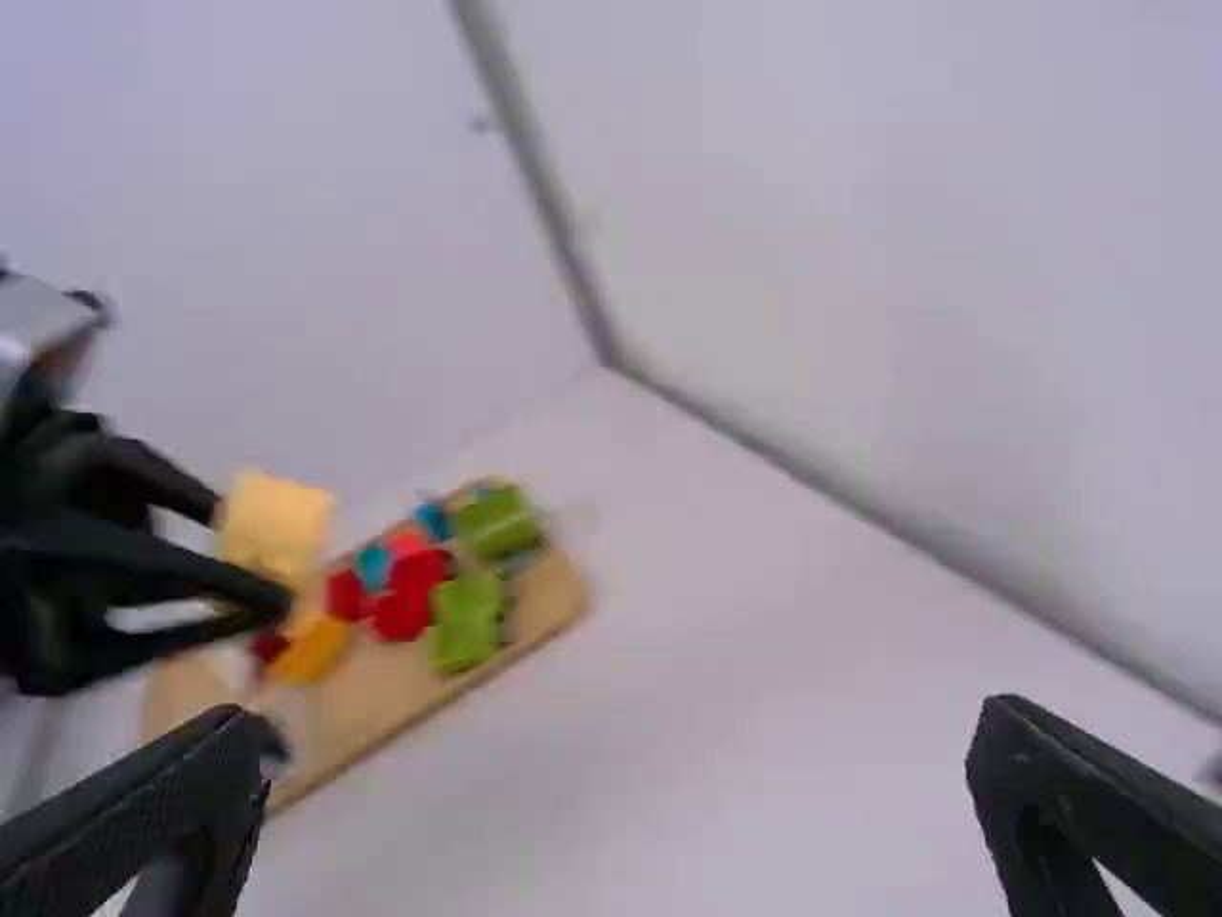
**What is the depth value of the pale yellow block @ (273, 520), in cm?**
Approximately 25 centimetres.

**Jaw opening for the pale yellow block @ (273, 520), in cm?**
roughly 4 centimetres

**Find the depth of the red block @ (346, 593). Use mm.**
About 685 millimetres from the camera.

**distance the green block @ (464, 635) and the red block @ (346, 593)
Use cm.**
Around 18 centimetres.

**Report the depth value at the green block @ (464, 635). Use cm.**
I'd say 57 centimetres.

